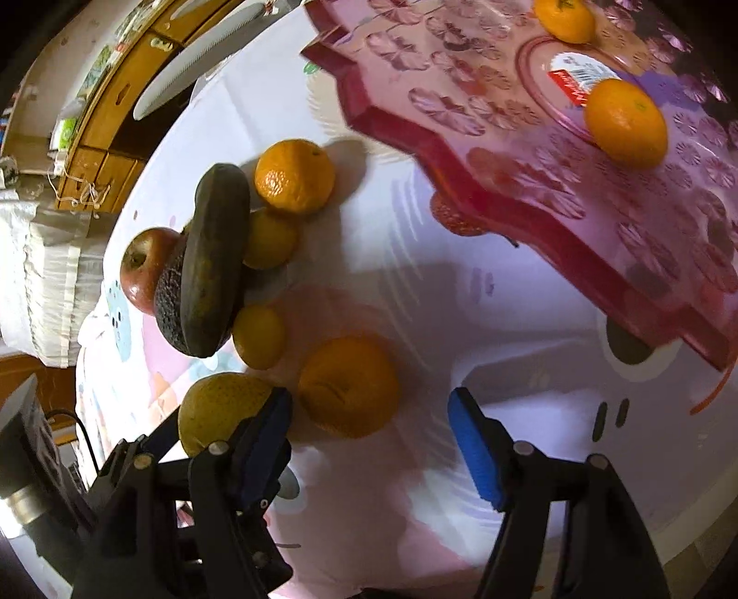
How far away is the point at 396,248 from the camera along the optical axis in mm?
132

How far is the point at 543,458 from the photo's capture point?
0.068 metres

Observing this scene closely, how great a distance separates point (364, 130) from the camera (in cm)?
6.0

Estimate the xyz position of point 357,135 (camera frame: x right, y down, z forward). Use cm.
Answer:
(-0.7, -10.1, 13.4)

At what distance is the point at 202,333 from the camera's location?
0.104m

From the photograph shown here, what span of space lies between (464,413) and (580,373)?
0.065 metres

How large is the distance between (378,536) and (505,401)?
0.130 metres

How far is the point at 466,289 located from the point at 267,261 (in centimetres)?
9.9

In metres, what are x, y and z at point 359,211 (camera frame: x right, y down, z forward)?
(-0.006, -0.054, 0.137)

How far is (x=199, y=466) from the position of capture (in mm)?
64

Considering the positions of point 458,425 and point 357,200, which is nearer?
point 458,425

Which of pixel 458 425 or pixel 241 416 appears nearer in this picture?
pixel 458 425

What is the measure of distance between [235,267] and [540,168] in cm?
12.4

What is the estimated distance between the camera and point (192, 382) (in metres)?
0.202

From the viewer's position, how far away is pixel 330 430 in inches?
4.48

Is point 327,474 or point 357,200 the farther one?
point 327,474

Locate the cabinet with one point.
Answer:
(110,152)

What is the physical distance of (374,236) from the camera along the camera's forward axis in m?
0.136
